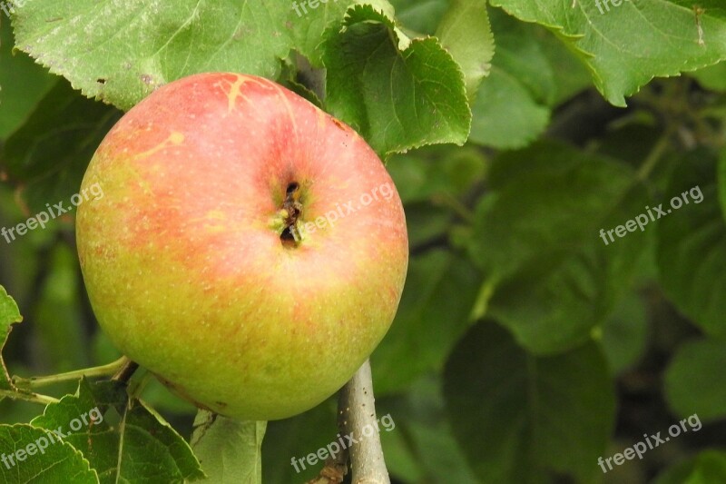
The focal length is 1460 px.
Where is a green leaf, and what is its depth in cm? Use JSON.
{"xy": [557, 242], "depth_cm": 51.2}
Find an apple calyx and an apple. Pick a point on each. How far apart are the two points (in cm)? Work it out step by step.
Apple calyx: pixel (290, 217), depth: about 32.1 cm
Apple: pixel (242, 244), depth: about 30.8 cm
Offset in the image plane: about 1.1 cm
Depth offset = 32.1 - 30.8 = 1.3 cm
Total distance = sqrt(offset in the image plane^2 + depth offset^2) = sqrt(1.1^2 + 1.3^2) = 1.7 cm
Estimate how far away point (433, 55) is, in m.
0.337
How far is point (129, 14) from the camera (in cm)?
34.4
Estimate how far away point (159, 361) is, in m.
0.313
